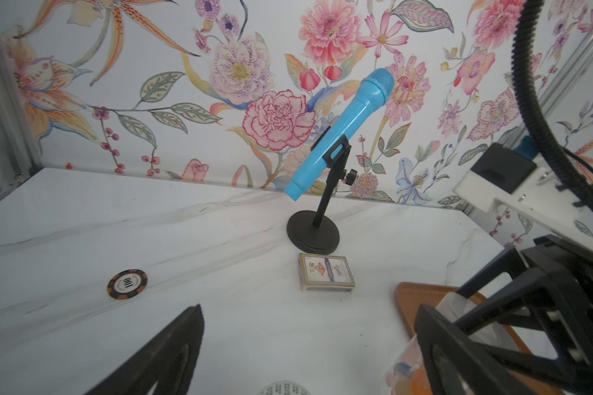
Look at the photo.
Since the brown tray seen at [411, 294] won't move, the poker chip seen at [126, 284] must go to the right in the image to meet it.
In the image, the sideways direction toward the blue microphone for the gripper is right.
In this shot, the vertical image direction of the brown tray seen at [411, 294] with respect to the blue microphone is down.
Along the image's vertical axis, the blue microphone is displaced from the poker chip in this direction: up.
